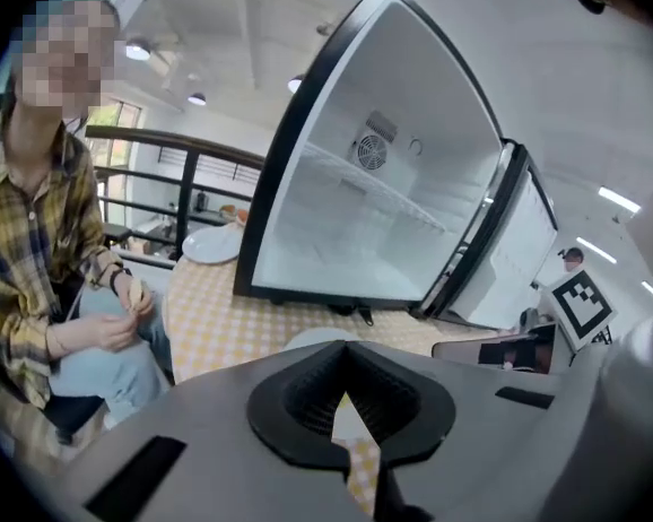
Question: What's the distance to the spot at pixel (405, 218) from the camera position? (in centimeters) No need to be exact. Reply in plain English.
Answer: The z-distance from the camera to the spot at pixel (405, 218) is 45 cm.

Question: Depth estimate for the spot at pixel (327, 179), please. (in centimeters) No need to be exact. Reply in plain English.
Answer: The distance from the camera to the spot at pixel (327, 179) is 37 cm.

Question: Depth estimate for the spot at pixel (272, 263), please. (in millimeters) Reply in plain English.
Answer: The camera sees the spot at pixel (272, 263) at a depth of 249 mm.

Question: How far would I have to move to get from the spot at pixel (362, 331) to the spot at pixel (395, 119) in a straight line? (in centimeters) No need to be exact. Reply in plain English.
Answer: Measured in 3D, the distance from the spot at pixel (362, 331) to the spot at pixel (395, 119) is 49 cm.

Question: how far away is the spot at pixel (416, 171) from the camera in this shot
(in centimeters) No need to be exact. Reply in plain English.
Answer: The depth of the spot at pixel (416, 171) is 42 cm.

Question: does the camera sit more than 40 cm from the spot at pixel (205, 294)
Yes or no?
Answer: no

